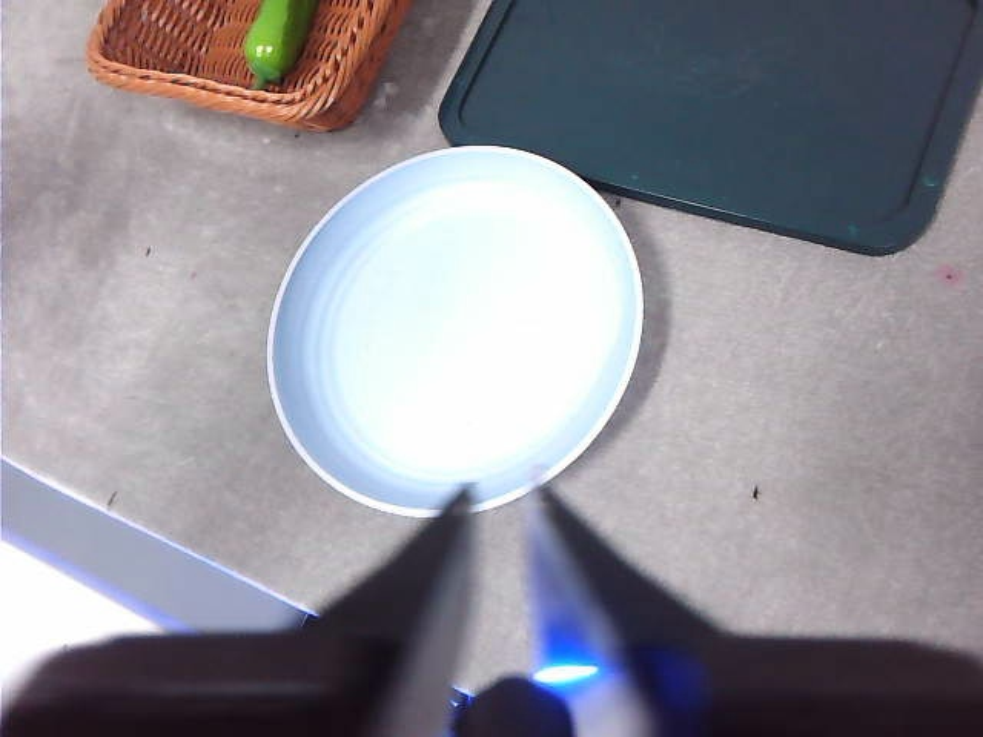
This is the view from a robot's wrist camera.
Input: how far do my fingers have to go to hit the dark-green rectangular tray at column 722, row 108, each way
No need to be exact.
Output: 116 mm right, 66 mm up and 290 mm forward
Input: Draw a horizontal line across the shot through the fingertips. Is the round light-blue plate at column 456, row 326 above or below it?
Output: above
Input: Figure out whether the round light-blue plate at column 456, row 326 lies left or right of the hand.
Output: left
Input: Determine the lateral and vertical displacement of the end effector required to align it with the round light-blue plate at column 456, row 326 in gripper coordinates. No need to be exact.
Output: 26 mm left and 44 mm down
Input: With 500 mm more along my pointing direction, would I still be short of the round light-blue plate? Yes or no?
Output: no
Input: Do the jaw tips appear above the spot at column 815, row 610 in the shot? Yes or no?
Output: yes
